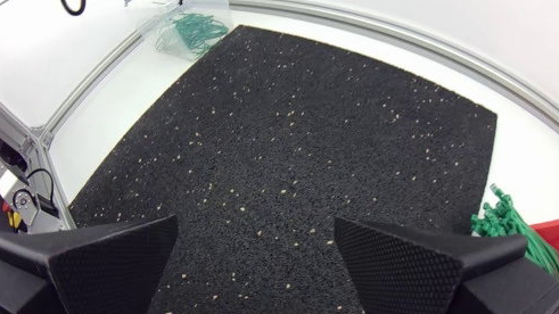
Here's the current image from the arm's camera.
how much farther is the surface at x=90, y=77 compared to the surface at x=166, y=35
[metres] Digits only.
0.106
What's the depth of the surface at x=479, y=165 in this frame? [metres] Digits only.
0.298
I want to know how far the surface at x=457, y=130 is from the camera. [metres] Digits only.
0.334
